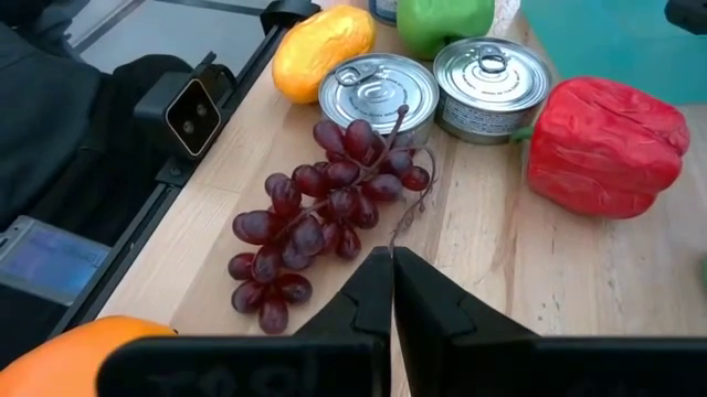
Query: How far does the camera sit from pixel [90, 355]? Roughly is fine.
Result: The camera is 14 cm from pixel [90, 355].
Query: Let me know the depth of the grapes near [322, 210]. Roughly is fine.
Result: Maybe 20 cm.
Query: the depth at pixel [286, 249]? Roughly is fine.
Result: Roughly 19 cm from the viewpoint.
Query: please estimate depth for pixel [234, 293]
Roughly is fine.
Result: Maybe 20 cm.
